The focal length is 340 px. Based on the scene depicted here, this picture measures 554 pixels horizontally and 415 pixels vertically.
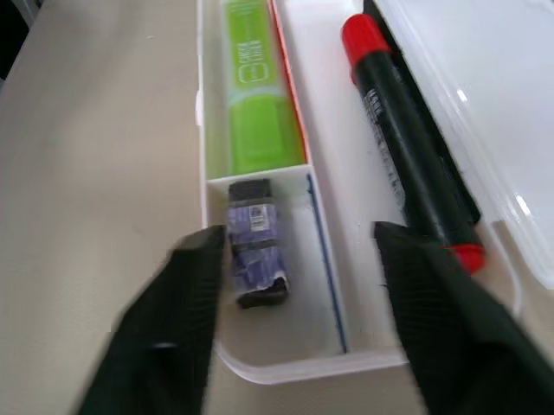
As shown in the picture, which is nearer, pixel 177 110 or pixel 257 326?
pixel 257 326

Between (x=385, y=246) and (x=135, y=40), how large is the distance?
0.180 m

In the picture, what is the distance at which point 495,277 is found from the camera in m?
0.108

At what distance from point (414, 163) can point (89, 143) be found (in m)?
0.141

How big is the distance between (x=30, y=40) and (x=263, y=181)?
0.184m

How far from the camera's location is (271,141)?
0.411 feet

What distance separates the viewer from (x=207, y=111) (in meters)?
0.149

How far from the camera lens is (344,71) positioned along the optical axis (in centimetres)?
16.1

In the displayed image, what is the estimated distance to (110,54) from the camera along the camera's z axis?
0.188 m

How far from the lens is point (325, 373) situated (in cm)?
9.6

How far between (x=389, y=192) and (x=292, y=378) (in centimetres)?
7.4

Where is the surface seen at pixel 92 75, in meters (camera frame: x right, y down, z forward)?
(-0.096, -0.070, 0.180)

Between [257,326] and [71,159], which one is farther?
[71,159]

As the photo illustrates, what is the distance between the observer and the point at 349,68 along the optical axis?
6.37 inches

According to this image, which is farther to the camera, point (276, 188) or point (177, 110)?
point (177, 110)

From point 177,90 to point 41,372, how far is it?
132 mm

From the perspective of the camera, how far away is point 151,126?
0.161 metres

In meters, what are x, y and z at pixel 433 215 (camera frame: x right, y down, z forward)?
(0.050, 0.003, 0.106)

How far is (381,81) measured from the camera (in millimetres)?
132

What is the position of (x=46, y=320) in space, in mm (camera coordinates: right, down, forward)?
(-81, 41, 121)

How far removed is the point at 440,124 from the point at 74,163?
15.7 cm
